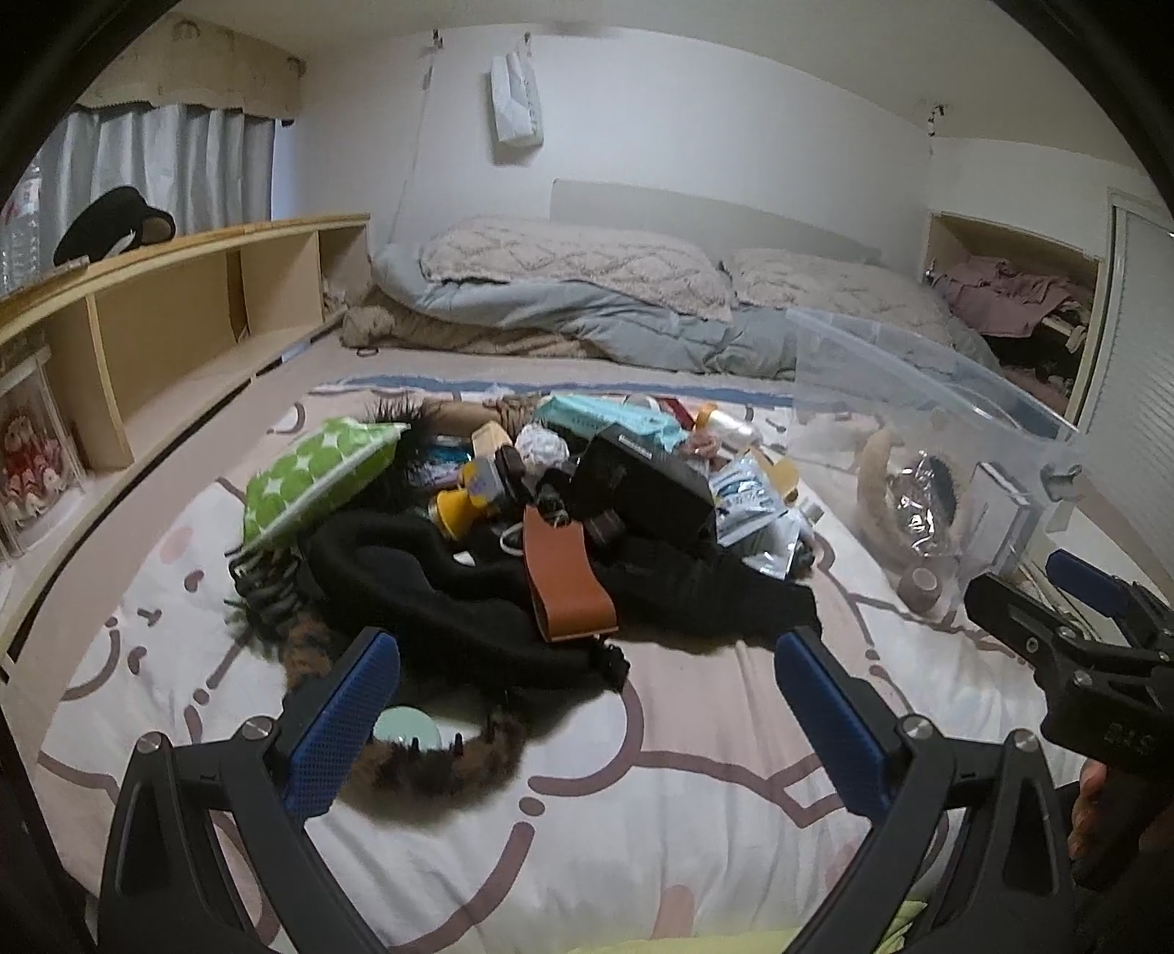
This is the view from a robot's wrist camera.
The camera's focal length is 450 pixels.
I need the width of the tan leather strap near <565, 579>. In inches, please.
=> approximately 1.6 in
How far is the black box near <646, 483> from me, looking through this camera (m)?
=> approximately 0.301 m
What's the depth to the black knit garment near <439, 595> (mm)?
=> approximately 257 mm
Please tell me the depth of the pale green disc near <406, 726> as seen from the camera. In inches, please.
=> approximately 8.7 in
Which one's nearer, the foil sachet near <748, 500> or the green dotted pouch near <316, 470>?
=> the green dotted pouch
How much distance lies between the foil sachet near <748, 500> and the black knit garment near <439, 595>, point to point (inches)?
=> approximately 10.1 in
